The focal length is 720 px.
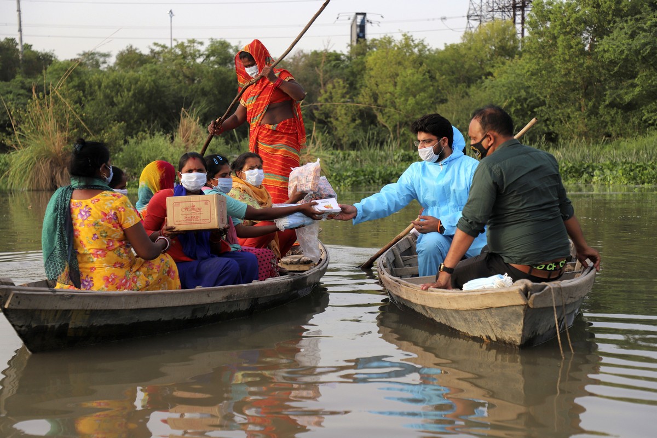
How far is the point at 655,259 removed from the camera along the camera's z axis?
6.88 meters

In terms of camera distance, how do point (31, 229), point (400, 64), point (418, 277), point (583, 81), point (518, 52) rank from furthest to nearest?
1. point (518, 52)
2. point (400, 64)
3. point (583, 81)
4. point (31, 229)
5. point (418, 277)

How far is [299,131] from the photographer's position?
7.15m

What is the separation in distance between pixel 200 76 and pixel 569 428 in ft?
115

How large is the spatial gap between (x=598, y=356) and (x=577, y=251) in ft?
3.06

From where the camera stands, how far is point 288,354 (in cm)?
421

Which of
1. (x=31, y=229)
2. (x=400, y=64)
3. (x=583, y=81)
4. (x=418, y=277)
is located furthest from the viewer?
(x=400, y=64)

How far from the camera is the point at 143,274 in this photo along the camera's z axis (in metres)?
4.41

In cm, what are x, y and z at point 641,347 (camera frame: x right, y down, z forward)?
(178, 73, 407)

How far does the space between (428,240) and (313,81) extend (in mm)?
35488

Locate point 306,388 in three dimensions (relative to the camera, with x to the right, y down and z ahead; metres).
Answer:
(-0.11, 0.84, 3.55)

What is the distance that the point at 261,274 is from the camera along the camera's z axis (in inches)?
219

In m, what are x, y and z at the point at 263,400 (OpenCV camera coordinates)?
(-0.31, 0.86, 3.39)

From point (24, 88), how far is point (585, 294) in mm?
30403

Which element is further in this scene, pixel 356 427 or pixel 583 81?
pixel 583 81

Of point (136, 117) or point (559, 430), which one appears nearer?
point (559, 430)

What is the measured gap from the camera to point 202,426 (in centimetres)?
309

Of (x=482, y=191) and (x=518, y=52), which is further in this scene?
(x=518, y=52)

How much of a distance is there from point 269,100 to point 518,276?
366 cm

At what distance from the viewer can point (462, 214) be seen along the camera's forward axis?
13.2 feet

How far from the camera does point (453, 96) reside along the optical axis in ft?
114

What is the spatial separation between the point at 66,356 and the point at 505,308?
249 centimetres

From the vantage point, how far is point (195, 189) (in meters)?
4.80
